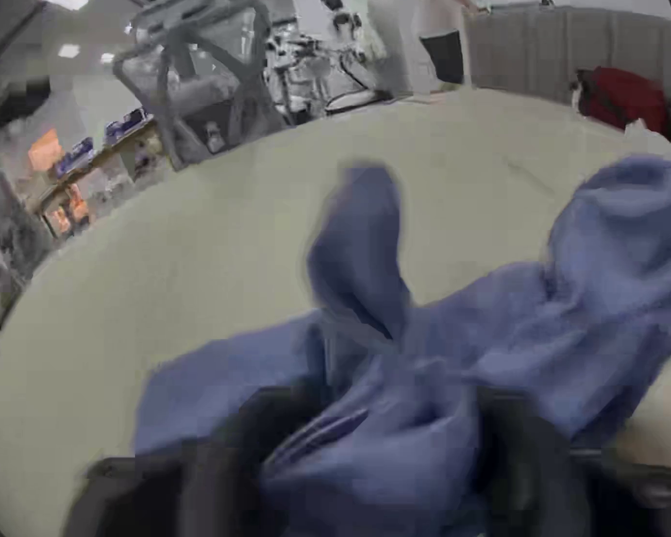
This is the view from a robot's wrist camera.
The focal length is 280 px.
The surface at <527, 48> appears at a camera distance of 57.2 cm.
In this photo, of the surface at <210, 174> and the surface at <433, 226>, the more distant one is the surface at <210, 174>.
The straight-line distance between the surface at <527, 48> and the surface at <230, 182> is 101.3 cm.
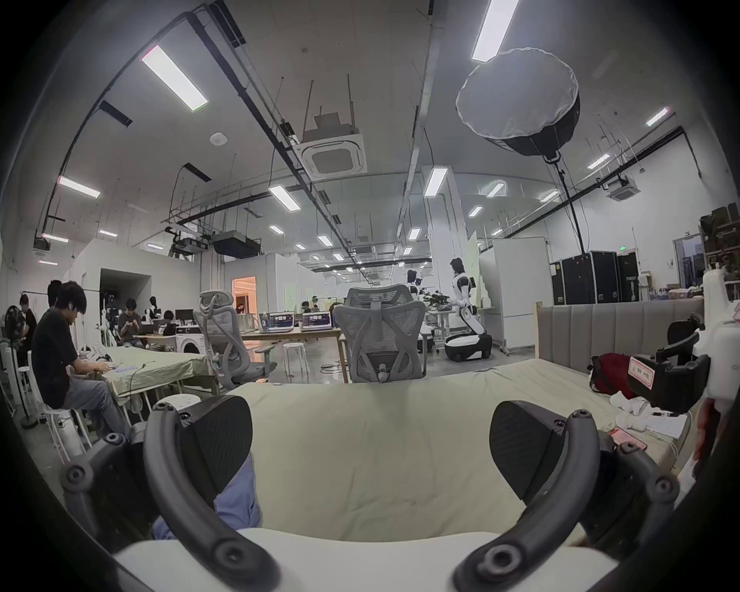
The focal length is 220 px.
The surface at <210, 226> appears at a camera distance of 611.2 cm.
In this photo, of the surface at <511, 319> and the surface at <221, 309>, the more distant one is the surface at <511, 319>.
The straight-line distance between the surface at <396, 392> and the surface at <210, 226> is 819.9 cm.
